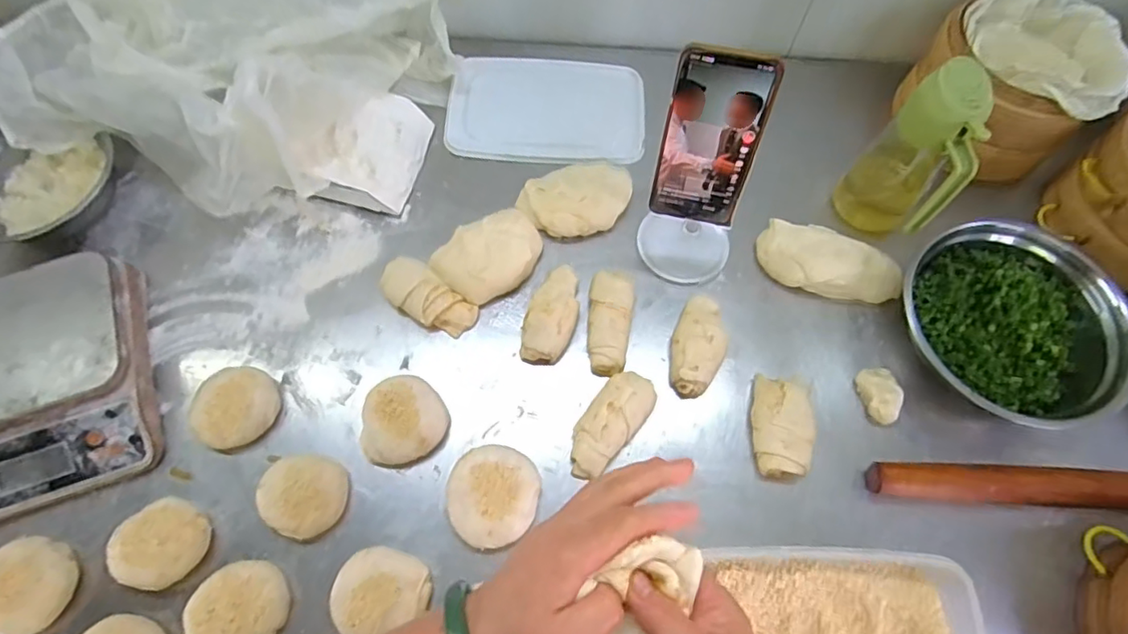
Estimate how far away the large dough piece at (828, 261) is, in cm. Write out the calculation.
Edge pixels: (755, 242), (902, 283)
True size across the view ~ 15.7 cm
Size in the image = sqrt((902 - 755)**2 + (283 - 242)**2) = 153 px
Focal length ~ 590 px
Distance = focal length * true size / size in the image = 590 * 15.7 / 153 = 60.5 cm
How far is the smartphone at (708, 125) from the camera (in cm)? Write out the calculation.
Edge pixels: (734, 49), (698, 221)
True size across the view ~ 14.5 cm
Size in the image = sqrt((734 - 698)**2 + (221 - 49)**2) = 176 px
Distance = focal length * true size / size in the image = 590 * 14.5 / 176 = 48.6 cm
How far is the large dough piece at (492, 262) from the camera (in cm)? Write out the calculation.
Edge pixels: (454, 290), (528, 217)
True size across the view ~ 10.6 cm
Size in the image = sqrt((528 - 454)**2 + (290 - 217)**2) = 104 px
Distance = focal length * true size / size in the image = 590 * 10.6 / 104 = 60.1 cm
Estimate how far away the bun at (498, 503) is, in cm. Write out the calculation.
Edge pixels: (493, 444), (493, 550)
True size across the view ~ 9.3 cm
Size in the image = 550 - 444 = 106 px
Distance = focal length * true size / size in the image = 590 * 9.3 / 106 = 51.8 cm
